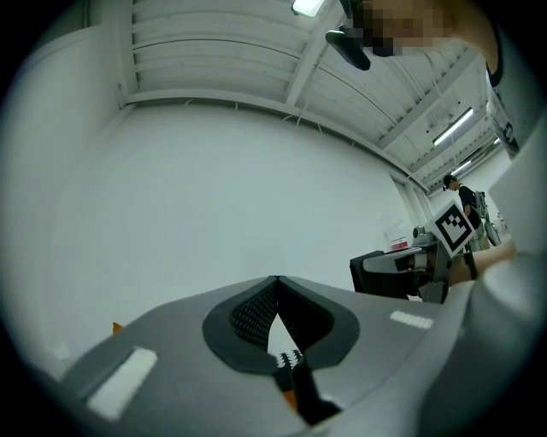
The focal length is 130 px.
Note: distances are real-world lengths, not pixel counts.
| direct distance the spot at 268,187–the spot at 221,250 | 49.3 cm |
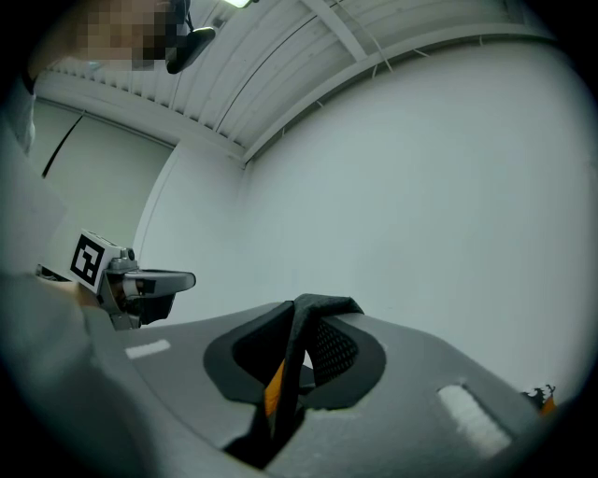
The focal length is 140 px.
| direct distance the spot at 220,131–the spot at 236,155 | 41.5 cm |
